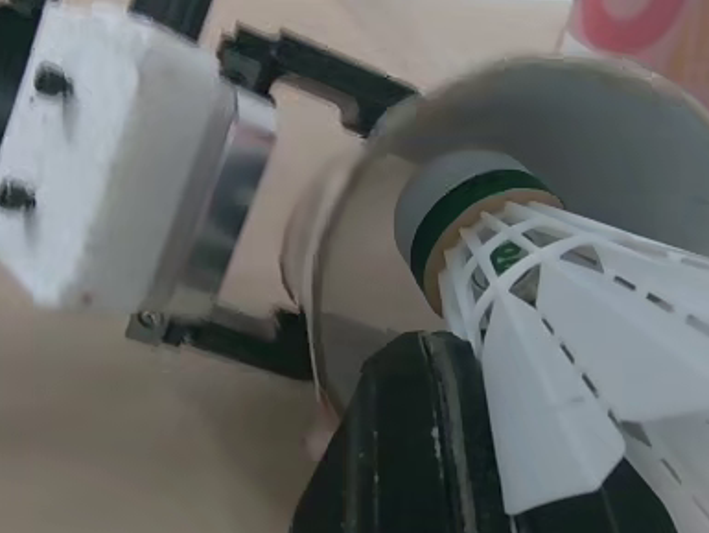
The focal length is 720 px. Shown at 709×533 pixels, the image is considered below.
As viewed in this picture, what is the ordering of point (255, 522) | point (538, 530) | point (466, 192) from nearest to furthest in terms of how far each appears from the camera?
point (538, 530) → point (466, 192) → point (255, 522)

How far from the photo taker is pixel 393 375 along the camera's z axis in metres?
0.07

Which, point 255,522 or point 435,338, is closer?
point 435,338

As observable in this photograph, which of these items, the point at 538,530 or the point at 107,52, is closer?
the point at 538,530

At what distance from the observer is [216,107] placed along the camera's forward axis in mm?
123

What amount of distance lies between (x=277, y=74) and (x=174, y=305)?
7.9 cm

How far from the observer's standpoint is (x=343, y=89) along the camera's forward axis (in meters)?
0.19

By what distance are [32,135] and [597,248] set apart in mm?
93

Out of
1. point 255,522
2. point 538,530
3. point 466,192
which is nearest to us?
point 538,530

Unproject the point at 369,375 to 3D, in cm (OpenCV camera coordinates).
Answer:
(0.2, 1.1, 7.5)

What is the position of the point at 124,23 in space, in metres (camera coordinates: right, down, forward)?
(-0.035, -0.037, 0.113)

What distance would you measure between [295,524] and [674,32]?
21.5 centimetres

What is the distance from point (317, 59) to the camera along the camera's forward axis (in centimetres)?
18.7

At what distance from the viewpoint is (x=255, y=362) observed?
0.641 feet

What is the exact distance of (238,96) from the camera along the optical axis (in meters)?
0.13

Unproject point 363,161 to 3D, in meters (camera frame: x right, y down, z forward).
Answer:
(0.002, -0.018, 0.124)

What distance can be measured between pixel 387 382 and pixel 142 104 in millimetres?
65

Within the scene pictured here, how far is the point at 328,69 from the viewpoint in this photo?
0.19 m

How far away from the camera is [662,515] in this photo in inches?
2.40

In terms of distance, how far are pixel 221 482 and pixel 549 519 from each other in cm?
14.8

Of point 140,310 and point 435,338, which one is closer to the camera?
point 435,338

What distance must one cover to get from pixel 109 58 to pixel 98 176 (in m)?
0.02

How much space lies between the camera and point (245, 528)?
0.602 feet
